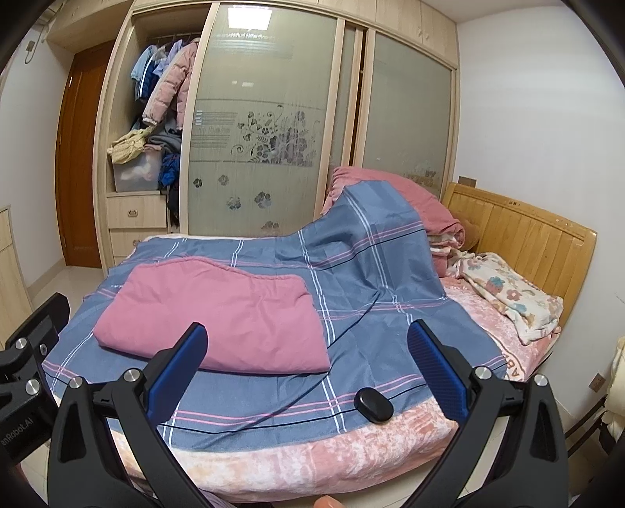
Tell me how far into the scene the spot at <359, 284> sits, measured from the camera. 91.6 cm
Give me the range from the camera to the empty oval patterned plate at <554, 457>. Not in this picture
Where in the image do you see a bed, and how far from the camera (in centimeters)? <313, 461>, 29.1 cm
